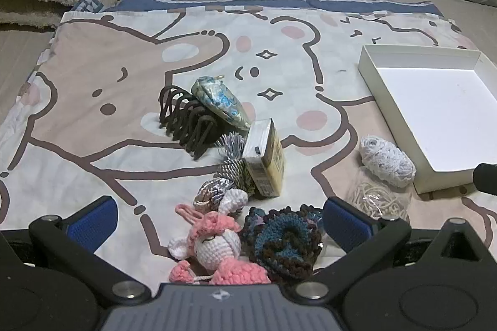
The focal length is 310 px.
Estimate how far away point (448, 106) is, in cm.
43.2
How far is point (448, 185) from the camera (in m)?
0.319
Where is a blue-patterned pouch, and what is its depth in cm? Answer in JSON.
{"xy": [221, 103], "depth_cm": 36.0}
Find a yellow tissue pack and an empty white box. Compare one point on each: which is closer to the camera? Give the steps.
Yellow tissue pack: at (265, 162), depth ≈ 30.5 cm
Empty white box: at (449, 115), depth ≈ 42.0 cm
Comparison: 30.5 < 42.0
Answer: yellow tissue pack
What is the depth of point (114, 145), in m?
0.402
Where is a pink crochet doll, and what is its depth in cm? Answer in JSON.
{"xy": [216, 251], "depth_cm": 26.5}
